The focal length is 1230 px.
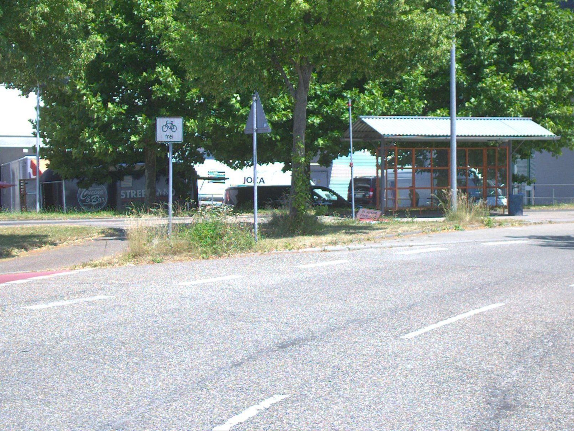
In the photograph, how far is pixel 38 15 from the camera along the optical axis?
20.7 m

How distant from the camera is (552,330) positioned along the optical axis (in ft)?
41.7

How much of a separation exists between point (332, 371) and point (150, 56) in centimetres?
2409

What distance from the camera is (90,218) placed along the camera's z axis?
3289cm

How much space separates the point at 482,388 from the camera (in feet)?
30.6

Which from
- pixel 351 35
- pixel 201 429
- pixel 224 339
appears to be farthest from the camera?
pixel 351 35

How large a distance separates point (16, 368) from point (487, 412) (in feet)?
12.5

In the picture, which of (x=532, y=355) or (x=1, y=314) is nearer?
(x=532, y=355)

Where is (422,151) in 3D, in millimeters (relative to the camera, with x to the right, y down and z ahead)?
(3860, -1818, 35167)

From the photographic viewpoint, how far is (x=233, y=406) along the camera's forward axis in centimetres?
842

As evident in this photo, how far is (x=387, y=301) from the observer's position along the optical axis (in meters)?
14.9

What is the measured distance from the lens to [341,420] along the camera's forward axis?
26.4ft

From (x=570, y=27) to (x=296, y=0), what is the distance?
55.6 ft

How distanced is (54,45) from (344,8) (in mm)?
5481

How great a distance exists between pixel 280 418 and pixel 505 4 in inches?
1202

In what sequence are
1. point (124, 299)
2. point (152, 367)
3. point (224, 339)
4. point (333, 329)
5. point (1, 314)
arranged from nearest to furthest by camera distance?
point (152, 367), point (224, 339), point (333, 329), point (1, 314), point (124, 299)

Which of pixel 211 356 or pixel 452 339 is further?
pixel 452 339

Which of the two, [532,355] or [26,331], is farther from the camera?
[26,331]

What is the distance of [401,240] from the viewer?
2502 cm

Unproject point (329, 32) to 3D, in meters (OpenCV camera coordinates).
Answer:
(0.82, -3.49, 23.60)

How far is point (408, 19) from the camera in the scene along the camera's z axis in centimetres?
2387

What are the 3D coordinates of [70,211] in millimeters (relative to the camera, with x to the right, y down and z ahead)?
(-6010, -122, 34074)

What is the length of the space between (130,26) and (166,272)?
15048mm
